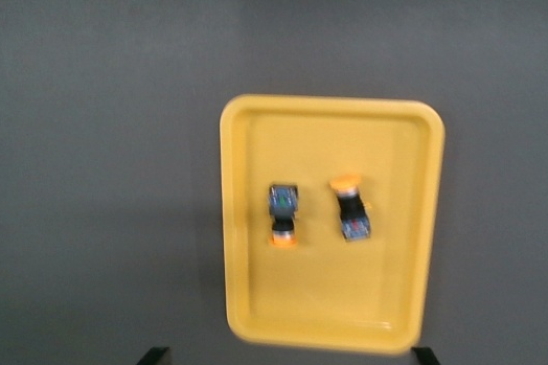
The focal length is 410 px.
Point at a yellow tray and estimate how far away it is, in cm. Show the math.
Location: (334, 293)
Edge pixels: (322, 347), (333, 98)
Apparent span = √((333 - 322)² + (347 - 98)²) = 249 px
Actual span ≈ 33.8 cm
Depth = focal length · actual span / apparent span = 410 · 33.8 / 249 = 55.7 cm
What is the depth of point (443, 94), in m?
0.483
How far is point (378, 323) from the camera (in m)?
0.578
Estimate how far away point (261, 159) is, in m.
0.526
